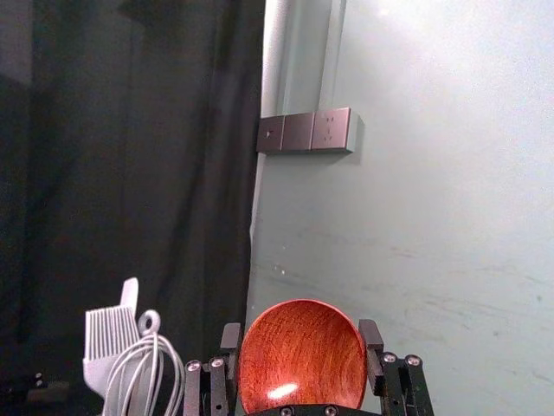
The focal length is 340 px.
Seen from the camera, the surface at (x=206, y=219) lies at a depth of 868 millimeters.
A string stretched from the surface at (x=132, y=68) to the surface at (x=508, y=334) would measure 869 millimeters.
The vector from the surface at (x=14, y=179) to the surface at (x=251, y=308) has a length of 596 millimeters.
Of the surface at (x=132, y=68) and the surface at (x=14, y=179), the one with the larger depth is the surface at (x=132, y=68).
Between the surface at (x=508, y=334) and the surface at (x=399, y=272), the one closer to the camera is the surface at (x=508, y=334).
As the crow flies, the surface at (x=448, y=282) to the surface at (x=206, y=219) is 562 millimeters.
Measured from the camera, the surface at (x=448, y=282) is 599 millimeters away.
